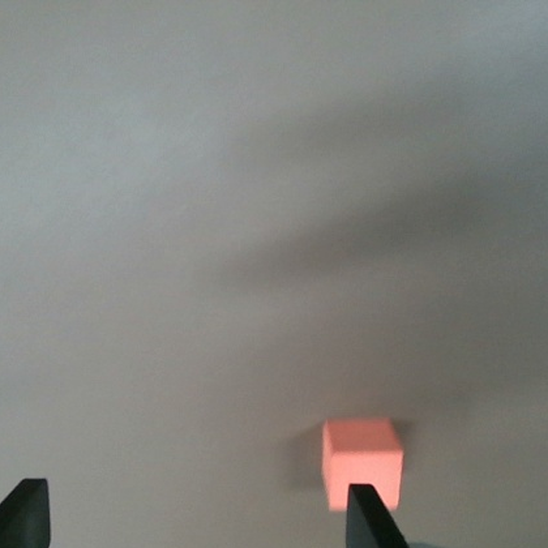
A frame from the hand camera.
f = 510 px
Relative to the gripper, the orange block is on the right.
